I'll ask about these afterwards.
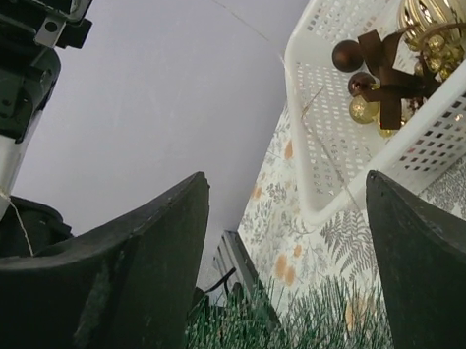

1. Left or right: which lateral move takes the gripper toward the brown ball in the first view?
Right
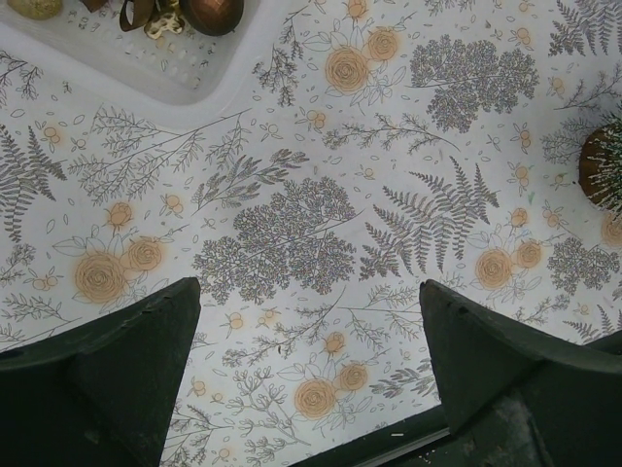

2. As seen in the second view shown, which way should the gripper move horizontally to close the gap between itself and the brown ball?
Left
